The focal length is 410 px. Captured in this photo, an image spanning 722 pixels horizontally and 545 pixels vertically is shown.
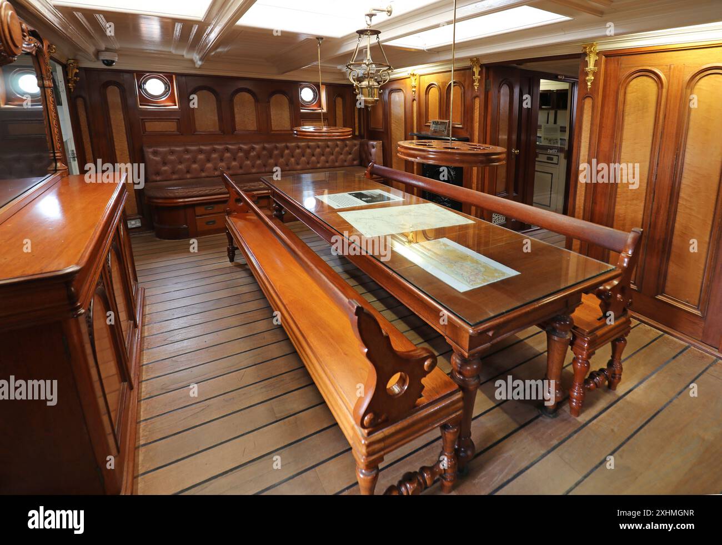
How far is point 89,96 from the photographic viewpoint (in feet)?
17.3

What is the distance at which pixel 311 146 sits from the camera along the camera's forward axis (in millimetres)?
6945

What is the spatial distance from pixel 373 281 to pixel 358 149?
4.04 metres

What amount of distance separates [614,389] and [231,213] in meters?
3.81

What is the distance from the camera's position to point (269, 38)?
434 cm

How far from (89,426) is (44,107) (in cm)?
255

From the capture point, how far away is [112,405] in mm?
1729

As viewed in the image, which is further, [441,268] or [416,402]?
[441,268]

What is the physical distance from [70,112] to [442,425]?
19.0 ft

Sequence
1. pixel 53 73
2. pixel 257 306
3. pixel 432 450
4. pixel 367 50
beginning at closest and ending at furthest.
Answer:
pixel 432 450 < pixel 367 50 < pixel 257 306 < pixel 53 73

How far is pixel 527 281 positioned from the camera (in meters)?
1.93

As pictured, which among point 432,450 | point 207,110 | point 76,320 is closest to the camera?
point 76,320

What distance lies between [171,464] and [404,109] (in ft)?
18.5

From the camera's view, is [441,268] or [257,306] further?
[257,306]

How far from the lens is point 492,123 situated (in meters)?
4.95

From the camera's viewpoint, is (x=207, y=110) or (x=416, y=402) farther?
(x=207, y=110)

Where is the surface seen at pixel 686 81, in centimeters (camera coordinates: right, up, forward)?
(228, 134, 286)

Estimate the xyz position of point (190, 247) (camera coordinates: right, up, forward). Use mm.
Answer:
(-2171, 319, 5199)

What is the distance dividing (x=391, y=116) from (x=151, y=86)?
350 cm

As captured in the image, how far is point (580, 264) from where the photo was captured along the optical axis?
213 centimetres

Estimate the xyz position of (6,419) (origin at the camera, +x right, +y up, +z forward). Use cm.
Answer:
(-115, -48, 132)

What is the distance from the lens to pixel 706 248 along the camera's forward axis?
293cm

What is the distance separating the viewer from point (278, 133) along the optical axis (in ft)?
21.9
